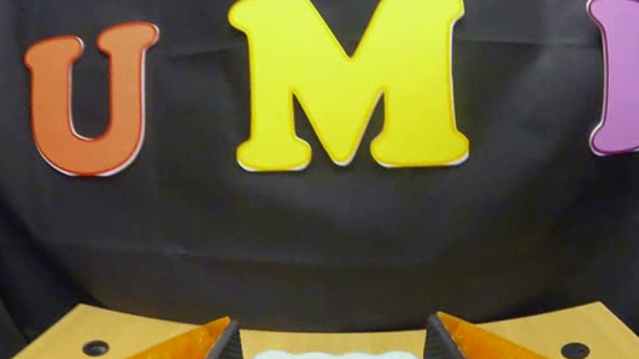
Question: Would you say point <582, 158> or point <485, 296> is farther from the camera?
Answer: Point <485, 296>.

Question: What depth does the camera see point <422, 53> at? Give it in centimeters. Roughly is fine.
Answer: 49 centimeters.

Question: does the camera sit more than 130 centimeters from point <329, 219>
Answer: No.

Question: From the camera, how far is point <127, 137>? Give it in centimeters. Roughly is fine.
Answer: 57 centimeters.

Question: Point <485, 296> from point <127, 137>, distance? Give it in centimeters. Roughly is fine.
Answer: 67 centimeters.

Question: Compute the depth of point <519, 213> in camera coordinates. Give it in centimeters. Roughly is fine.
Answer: 53 centimeters.

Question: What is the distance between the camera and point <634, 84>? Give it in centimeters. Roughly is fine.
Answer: 45 centimeters.

